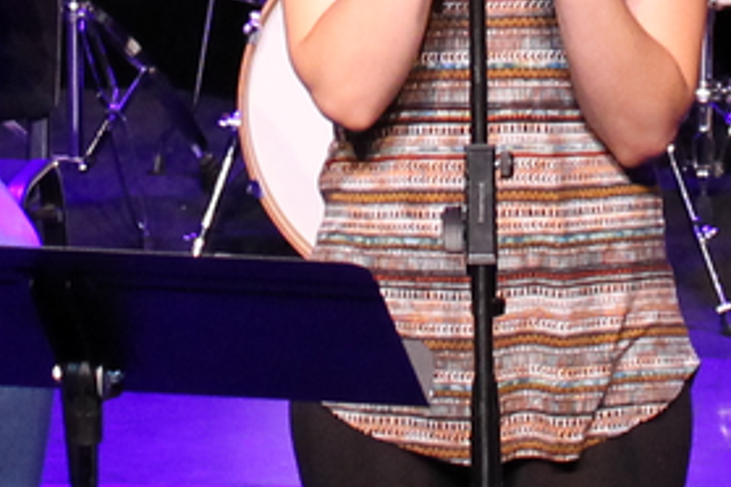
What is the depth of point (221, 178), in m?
7.348
